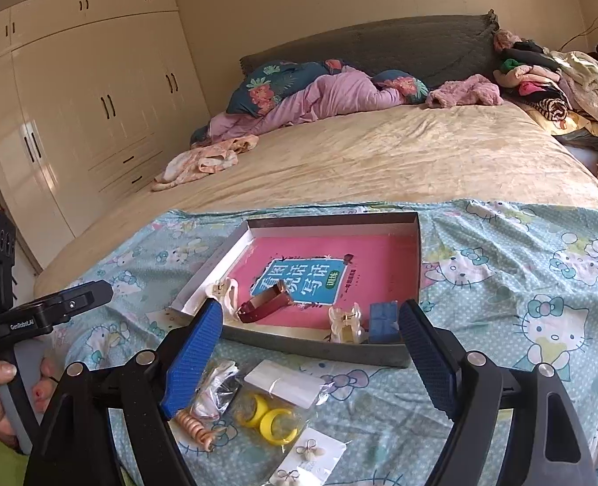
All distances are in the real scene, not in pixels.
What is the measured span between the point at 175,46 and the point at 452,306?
328.2 centimetres

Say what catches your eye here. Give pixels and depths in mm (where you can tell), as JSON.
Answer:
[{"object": "maroon watch", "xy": [264, 304], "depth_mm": 311}, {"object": "wardrobe", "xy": [70, 110]}, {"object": "small cream clip", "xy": [347, 321], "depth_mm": 259}, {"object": "headboard", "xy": [379, 52], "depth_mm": 1549}, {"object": "blue square", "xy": [383, 321], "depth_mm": 247}, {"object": "shallow grey box", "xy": [312, 350], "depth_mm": 252}]

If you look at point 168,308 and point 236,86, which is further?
point 236,86

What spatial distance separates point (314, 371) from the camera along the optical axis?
25.0 cm

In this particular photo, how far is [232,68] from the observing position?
2.297 m

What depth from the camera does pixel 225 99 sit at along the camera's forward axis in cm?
257.1

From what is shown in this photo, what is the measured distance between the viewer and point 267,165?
2.902 ft

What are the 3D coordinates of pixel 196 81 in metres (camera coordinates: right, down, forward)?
(-1.186, -1.811, 2.515)

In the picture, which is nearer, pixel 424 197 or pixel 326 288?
pixel 326 288

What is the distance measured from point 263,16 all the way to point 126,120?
157.0 cm

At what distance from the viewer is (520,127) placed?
66.3 cm

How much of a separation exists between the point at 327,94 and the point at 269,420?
151.0 centimetres

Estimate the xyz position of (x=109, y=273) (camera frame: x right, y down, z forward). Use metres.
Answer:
(-0.469, 0.079, 0.548)

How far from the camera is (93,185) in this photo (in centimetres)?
172.8

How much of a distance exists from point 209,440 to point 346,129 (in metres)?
1.149

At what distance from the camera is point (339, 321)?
261 mm

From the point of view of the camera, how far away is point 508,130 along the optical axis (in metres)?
0.659

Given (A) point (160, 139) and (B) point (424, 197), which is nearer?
(B) point (424, 197)
